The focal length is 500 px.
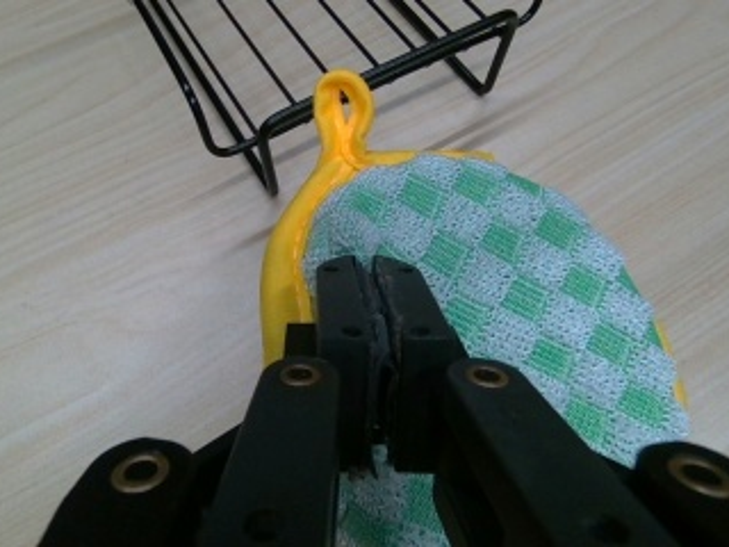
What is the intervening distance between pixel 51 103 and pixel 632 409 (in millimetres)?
253

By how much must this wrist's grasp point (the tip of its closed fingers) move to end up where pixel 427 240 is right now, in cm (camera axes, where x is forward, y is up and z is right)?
(1.6, 1.6, 1.6)

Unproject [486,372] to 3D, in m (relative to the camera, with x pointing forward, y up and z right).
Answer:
(0.076, -0.015, 0.018)

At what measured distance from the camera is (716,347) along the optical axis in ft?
0.607

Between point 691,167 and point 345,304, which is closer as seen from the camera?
point 345,304

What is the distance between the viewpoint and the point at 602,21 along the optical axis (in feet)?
0.824

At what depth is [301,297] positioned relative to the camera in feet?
0.411

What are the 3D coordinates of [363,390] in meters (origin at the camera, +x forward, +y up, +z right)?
(0.081, -0.019, 0.000)

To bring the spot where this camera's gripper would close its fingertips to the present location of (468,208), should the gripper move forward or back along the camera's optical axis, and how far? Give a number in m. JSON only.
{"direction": "forward", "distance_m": 0.021}

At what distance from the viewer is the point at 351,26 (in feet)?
0.794

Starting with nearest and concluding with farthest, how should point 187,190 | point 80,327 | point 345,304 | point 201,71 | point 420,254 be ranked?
point 345,304
point 420,254
point 80,327
point 187,190
point 201,71

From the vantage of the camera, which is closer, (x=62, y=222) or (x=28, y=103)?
(x=62, y=222)

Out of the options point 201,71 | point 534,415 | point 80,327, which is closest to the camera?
point 534,415

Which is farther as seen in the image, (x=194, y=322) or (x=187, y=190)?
(x=187, y=190)

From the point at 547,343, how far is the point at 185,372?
0.389ft

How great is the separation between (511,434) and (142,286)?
0.159 meters

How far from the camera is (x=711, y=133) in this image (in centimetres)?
22.5

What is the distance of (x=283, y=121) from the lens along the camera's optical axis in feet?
0.537

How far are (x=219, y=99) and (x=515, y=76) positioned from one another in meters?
0.137

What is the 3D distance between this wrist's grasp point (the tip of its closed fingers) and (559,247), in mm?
58

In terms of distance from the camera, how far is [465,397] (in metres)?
0.069

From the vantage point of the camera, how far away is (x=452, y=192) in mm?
136

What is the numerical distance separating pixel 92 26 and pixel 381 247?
21.6cm

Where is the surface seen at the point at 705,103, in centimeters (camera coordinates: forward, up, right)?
(23.2, 7.5, 15.0)

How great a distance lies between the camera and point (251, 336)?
17.7cm

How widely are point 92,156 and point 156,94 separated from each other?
0.042 meters

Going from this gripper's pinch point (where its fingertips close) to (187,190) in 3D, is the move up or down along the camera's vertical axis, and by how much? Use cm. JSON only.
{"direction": "up", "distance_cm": 4.2}
